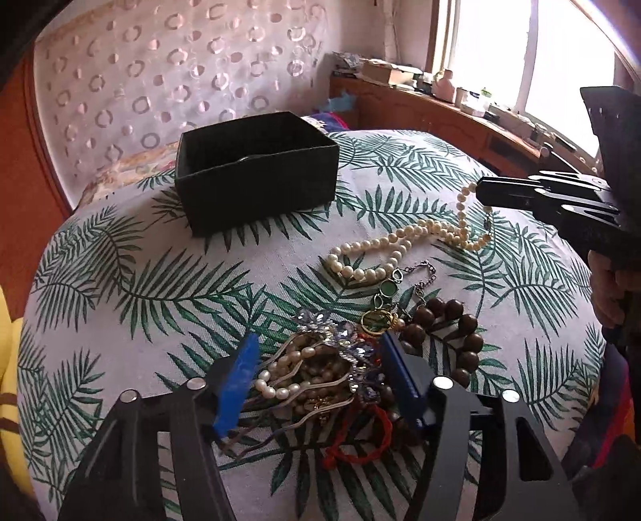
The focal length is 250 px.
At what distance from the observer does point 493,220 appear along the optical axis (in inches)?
8.90

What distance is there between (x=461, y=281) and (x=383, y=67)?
1799 mm

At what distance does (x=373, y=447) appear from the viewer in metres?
0.098

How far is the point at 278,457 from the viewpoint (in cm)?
9.3

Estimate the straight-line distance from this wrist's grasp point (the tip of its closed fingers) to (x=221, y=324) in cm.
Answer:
5.9

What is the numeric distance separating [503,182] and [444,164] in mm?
214

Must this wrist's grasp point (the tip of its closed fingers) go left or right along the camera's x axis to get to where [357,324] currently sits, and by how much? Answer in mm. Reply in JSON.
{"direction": "right", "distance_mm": 22}

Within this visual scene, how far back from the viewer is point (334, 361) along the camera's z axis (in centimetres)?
11.3

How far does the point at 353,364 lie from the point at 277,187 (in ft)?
0.454

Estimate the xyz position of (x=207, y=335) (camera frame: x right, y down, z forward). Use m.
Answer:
(-0.067, 0.037, 0.132)

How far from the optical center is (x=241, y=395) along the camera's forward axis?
8.0 centimetres

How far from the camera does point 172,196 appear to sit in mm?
222

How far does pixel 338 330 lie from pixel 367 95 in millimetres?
1935

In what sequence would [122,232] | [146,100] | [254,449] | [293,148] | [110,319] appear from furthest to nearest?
1. [146,100]
2. [293,148]
3. [122,232]
4. [110,319]
5. [254,449]

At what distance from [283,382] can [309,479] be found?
0.171 ft

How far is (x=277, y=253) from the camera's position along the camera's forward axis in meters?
0.176

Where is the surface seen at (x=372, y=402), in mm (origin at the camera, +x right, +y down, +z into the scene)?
(23, 57, 96)

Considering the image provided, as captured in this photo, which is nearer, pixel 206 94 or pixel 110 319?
pixel 110 319

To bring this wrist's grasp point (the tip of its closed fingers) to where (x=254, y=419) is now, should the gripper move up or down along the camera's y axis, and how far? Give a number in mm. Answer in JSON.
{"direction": "down", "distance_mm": 39}

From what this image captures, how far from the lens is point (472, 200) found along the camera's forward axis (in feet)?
0.808

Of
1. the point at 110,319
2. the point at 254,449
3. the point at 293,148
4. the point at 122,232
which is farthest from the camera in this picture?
the point at 293,148

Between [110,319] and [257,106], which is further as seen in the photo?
[257,106]

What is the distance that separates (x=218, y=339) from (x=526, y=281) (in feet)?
0.843

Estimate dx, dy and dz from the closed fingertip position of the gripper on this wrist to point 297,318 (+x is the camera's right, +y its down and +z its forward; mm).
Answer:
(-13, -8, 13)

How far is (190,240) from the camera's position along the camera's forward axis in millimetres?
181

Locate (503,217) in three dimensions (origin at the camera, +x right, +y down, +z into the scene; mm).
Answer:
(223, -67, 233)

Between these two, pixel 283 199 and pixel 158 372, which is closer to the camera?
pixel 158 372
